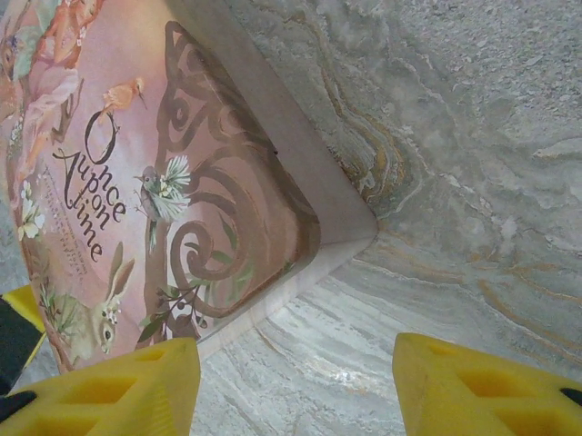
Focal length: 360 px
Figure out whether the box near column 182, row 163 lies left or right of the hand. Reply in plain English.
Answer: Left!
Does the TCP fall short of the box near column 182, row 163 after 4 centimeters along its heading? Answer yes or no.
Answer: yes
How far should the fingers shift up or down, in the wrist frame, to be in line with the box near column 182, row 163 in cm? Reply in plain English.
Answer: You need 3.1 centimeters up.
